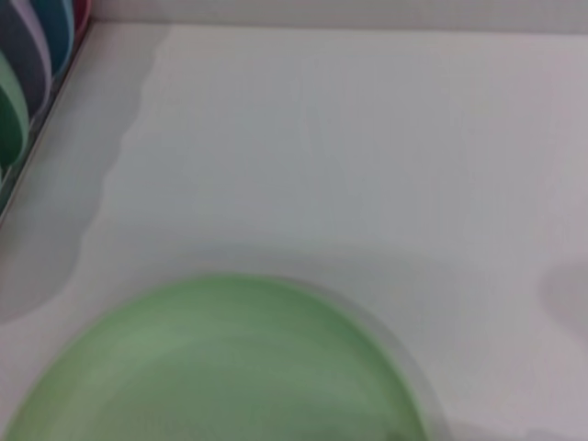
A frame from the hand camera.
* **more remote of the spot at pixel (294, 374) and the spot at pixel (461, 55):** The spot at pixel (461, 55).
* **lens-to-spot at pixel (539, 244) distance:** 28.1 centimetres.
* **farther from camera (the spot at pixel (443, 190) vs the spot at pixel (66, 164)):** The spot at pixel (66, 164).
* **true distance the spot at pixel (443, 190) to the spot at pixel (66, 164):** 23.4 centimetres.
* **3D dist the spot at pixel (539, 244) to the spot at pixel (294, 374):** 13.8 centimetres.
